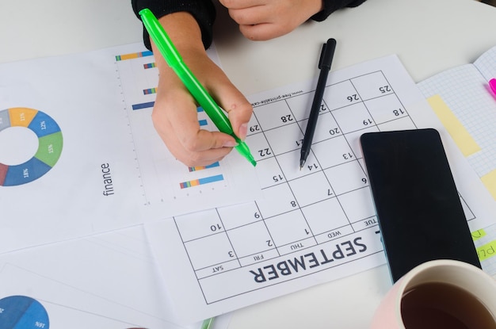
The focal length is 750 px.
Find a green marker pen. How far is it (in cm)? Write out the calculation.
Pixel: (192, 80)
Edges: (141, 10), (253, 164)
Apparent size = √((253 - 141)² + (164 - 10)²) = 190 px
Physical size ≈ 14.1 cm
Distance from the camera = focal length × physical size / apparent size = 750 × 14.1 / 190 = 55.7 cm
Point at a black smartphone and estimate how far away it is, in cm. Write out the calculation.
Pixel: (415, 200)
Edges: (391, 131), (437, 258)
Apparent size = √((437 - 391)² + (258 - 131)²) = 135 px
Physical size ≈ 10.7 cm
Distance from the camera = focal length × physical size / apparent size = 750 × 10.7 / 135 = 59.4 cm
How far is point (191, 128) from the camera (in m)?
0.580
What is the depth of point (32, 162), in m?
0.614
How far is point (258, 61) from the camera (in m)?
0.673
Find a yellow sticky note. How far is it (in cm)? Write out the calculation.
Pixel: (453, 126)
Edges: (431, 96), (473, 153)
Apparent size = √((473 - 431)² + (153 - 96)²) = 71 px
Physical size ≈ 6.0 cm
Distance from the camera = focal length × physical size / apparent size = 750 × 6.0 / 71 = 63.4 cm
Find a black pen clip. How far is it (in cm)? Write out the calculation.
Pixel: (327, 54)
Edges: (321, 69), (332, 38)
Apparent size = √((332 - 321)² + (69 - 38)²) = 33 px
Physical size ≈ 2.9 cm
Distance from the camera = focal length × physical size / apparent size = 750 × 2.9 / 33 = 65.9 cm
